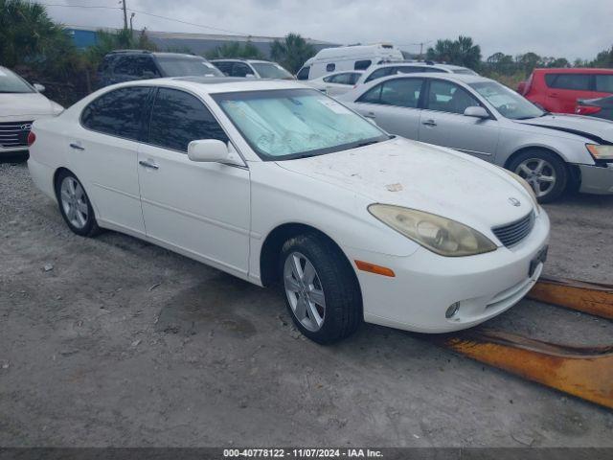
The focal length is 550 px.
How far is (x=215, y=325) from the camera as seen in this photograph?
3.81m

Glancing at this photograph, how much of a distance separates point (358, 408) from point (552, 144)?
4928mm

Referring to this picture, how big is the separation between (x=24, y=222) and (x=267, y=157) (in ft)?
11.7

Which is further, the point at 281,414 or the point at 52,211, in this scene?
the point at 52,211

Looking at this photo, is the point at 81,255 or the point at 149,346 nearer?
the point at 149,346

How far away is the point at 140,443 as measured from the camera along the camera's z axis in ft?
8.91

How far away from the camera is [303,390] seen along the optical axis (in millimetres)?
3105

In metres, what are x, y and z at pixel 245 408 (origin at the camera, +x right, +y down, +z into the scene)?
(-0.33, 0.96, 2.95)

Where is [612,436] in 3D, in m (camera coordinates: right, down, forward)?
(1.51, 1.02, 2.71)

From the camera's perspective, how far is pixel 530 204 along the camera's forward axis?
374 cm

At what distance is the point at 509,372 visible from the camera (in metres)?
3.19

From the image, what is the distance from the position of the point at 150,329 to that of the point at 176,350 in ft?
1.19

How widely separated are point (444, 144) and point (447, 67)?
4.05 m

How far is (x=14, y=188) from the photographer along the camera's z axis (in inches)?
284

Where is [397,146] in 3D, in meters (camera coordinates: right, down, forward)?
(0.72, -0.66, 4.37)

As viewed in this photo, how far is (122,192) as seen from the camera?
4.61 m

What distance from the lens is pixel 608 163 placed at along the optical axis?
639 centimetres

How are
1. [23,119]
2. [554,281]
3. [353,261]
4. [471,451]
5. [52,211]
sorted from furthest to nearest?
[23,119], [52,211], [554,281], [353,261], [471,451]

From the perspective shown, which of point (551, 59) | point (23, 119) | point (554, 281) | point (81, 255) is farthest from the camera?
point (551, 59)

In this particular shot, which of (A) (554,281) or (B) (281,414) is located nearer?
(B) (281,414)

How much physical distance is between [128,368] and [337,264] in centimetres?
140

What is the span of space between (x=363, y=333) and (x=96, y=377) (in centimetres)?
169

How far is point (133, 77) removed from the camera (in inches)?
474
